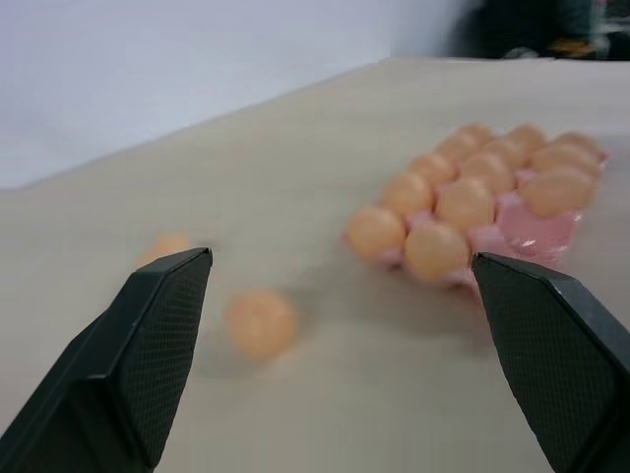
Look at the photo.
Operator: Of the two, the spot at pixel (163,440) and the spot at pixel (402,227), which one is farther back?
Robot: spot at pixel (402,227)
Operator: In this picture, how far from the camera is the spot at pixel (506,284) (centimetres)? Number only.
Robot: 8.7
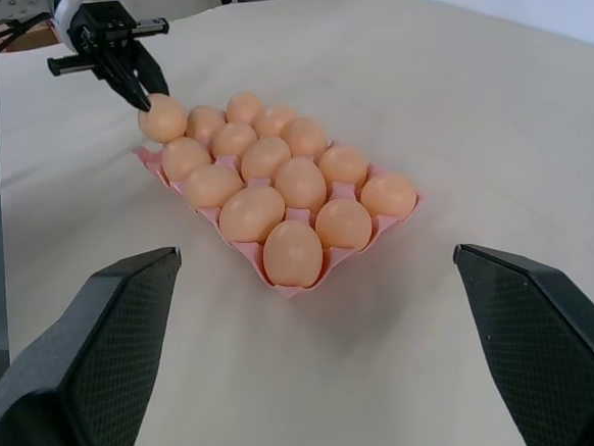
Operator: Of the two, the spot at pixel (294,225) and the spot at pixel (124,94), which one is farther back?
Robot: spot at pixel (124,94)
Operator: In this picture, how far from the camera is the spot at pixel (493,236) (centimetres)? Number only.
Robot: 31.0
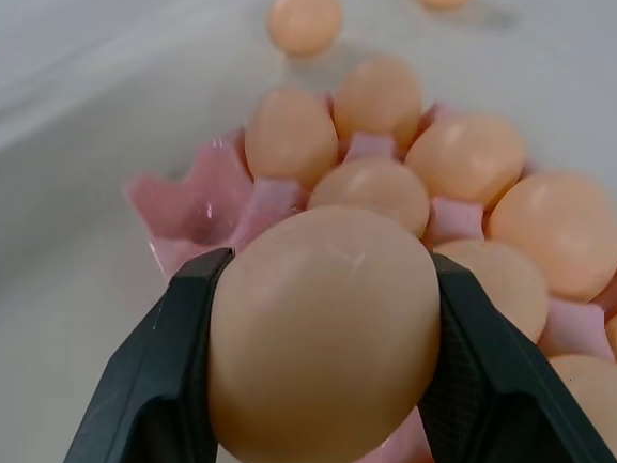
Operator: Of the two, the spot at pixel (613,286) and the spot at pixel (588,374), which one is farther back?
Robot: spot at pixel (613,286)
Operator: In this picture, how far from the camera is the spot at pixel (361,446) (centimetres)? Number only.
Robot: 6.8
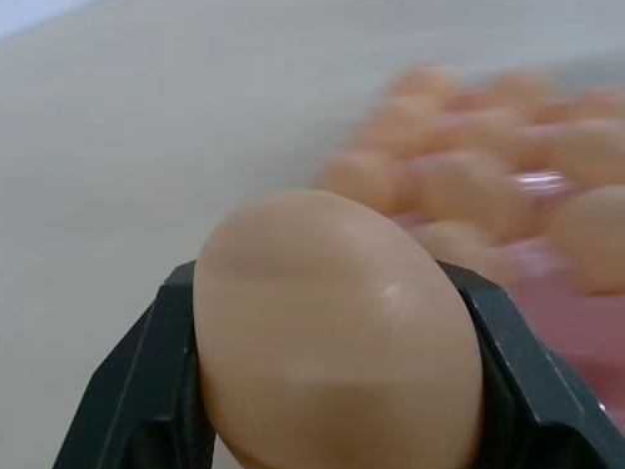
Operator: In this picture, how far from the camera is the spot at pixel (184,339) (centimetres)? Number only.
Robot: 6.5
